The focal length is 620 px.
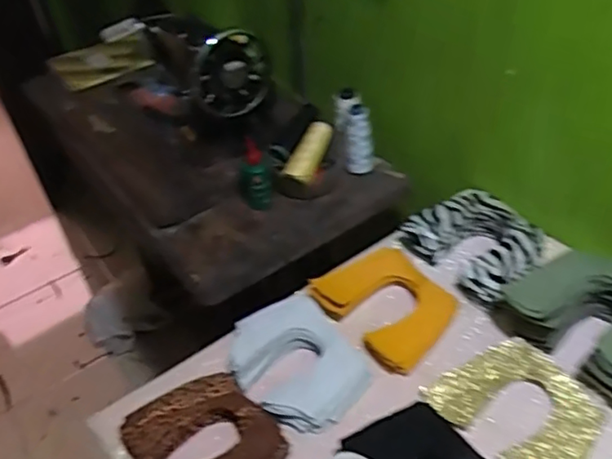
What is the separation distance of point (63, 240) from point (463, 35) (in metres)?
1.89

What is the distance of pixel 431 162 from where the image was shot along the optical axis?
988 mm

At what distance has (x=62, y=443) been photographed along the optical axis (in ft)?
5.05

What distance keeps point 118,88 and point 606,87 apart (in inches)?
37.19

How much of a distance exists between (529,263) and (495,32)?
11.69 inches

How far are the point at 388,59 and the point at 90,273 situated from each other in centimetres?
152.5

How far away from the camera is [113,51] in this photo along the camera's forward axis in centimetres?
136.6

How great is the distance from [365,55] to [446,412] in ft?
2.12

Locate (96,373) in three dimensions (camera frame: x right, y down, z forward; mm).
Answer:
(-592, 408, 1741)

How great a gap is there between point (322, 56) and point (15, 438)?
46.75 inches

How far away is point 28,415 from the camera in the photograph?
1645 mm

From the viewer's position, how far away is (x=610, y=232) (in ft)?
2.46

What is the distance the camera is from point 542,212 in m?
0.83

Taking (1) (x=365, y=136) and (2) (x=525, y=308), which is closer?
(2) (x=525, y=308)

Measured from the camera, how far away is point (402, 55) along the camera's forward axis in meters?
1.00

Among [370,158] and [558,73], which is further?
[370,158]

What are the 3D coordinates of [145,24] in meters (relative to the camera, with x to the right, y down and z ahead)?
(-0.299, -0.383, 1.149)

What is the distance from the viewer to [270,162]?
3.168 ft

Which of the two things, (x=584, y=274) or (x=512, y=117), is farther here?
(x=512, y=117)

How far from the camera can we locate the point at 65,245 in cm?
230.2

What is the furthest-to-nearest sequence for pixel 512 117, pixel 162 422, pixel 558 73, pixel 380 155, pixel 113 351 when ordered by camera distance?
pixel 113 351 > pixel 380 155 > pixel 512 117 > pixel 558 73 > pixel 162 422

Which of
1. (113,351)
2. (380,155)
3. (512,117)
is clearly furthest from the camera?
(113,351)

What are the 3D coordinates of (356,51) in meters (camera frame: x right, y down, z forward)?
(0.088, -0.311, 1.075)
